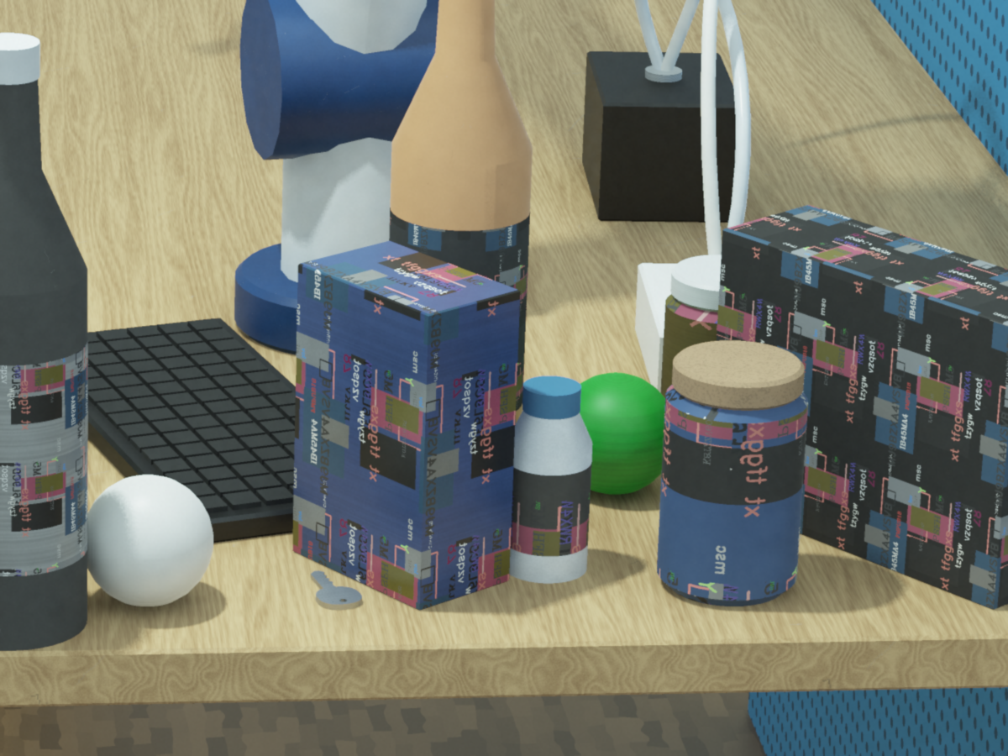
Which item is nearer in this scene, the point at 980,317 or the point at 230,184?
the point at 980,317

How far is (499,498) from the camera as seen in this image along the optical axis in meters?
2.159

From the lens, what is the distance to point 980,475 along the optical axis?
2154mm

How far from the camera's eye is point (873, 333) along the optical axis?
218.6cm

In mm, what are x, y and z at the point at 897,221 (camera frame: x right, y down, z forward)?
(260, -104, 2778)

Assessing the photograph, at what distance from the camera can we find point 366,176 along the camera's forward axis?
8.123ft

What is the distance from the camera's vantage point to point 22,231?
201.6 centimetres

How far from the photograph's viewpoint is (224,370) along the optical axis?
7.924ft

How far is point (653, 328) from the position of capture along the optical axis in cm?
245.0

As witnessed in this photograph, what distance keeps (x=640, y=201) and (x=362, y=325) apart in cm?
65.2

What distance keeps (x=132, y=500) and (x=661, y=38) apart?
1.165 metres

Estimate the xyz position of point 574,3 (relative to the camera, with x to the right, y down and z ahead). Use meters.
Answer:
(0.055, -0.291, 3.268)

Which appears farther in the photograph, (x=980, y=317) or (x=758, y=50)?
(x=758, y=50)

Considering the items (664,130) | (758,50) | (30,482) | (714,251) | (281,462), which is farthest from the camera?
(758,50)

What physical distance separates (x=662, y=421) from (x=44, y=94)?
33.50 inches

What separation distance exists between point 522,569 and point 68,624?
0.245 m

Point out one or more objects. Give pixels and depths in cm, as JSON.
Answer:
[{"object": "ball", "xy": [148, 540], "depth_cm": 209.6}, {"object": "bottle", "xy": [550, 483], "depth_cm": 216.2}]

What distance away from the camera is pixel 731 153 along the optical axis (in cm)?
274.4
